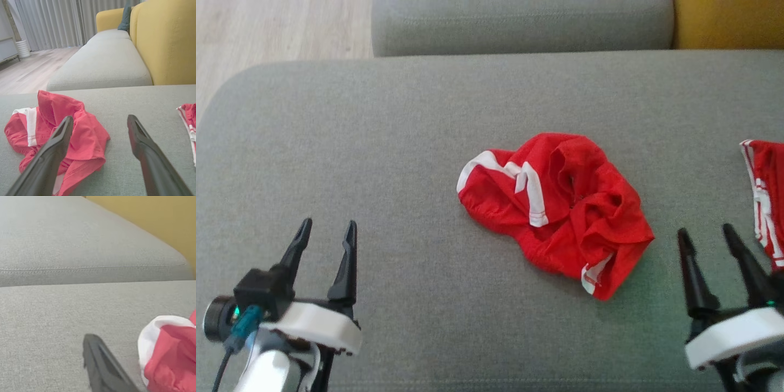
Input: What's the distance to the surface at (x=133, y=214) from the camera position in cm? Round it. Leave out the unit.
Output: 116
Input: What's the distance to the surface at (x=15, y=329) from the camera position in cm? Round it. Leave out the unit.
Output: 33
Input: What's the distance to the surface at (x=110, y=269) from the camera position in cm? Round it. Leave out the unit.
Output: 69
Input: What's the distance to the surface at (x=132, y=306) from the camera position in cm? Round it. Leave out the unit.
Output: 43
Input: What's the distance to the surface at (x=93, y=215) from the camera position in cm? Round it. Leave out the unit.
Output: 102
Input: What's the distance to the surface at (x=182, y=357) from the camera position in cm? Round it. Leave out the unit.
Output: 27
